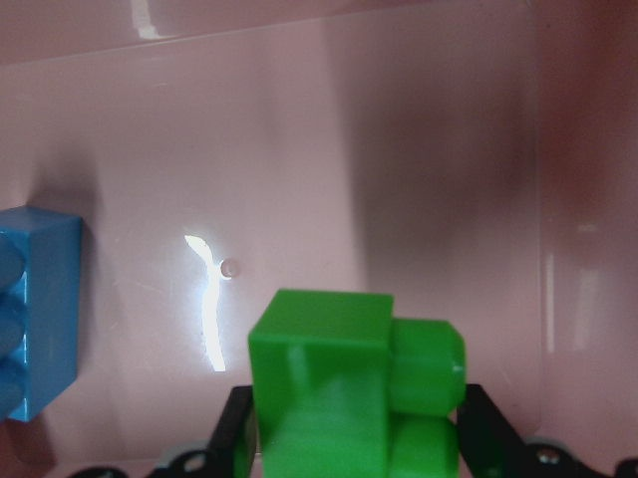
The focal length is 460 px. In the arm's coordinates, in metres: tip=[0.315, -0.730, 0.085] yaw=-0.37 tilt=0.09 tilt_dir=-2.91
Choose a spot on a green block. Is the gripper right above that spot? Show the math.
Green block: at (344, 370)
Where the gripper would land: (355, 405)
Error right in the image ≈ -0.002 m
Error up in the image ≈ 0.025 m
Image right, in the arm's axes = (cos(yaw), sin(yaw)) = (cos(-0.37), sin(-0.37)) = (0.932, -0.362)
Image up, in the arm's axes = (-sin(yaw), cos(yaw)) = (0.362, 0.932)
Move = error right × image right + error up × image up = -0.002 × (0.932, -0.362) + 0.025 × (0.362, 0.932) = (0.007, 0.024) m
Target = tip + move = (0.315, -0.730) + (0.007, 0.024) = (0.322, -0.706) m
Length of the move = √(0.007² + 0.024²) = 0.025 m
Lined up (within 0.02 m)? 0.025 ≥ 0.02, so no
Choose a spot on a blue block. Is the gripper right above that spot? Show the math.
Blue block: at (38, 238)
Where the gripper would land: (355, 405)
Error right in the image ≈ -0.142 m
Error up in the image ≈ 0.052 m
Image right, in the arm's axes = (cos(yaw), sin(yaw)) = (cos(-0.37), sin(-0.37)) = (0.932, -0.362)
Image up, in the arm's axes = (-sin(yaw), cos(yaw)) = (0.362, 0.932)
Move = error right × image right + error up × image up = -0.142 × (0.932, -0.362) + 0.052 × (0.362, 0.932) = (-0.114, 0.100) m
Target = tip + move = (0.315, -0.730) + (-0.114, 0.100) = (0.201, -0.630) m
Length of the move = √((-0.114)² + 0.100²) = 0.152 m
Lined up (within 0.02 m)? 0.152 ≥ 0.02, so no
